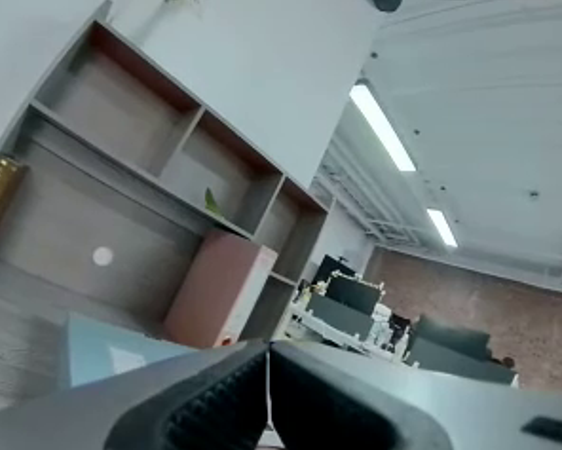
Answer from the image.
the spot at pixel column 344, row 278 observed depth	3.009 metres.
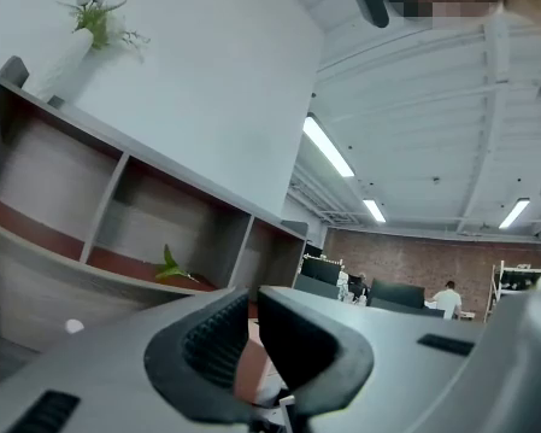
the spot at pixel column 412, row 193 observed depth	2.920 metres.
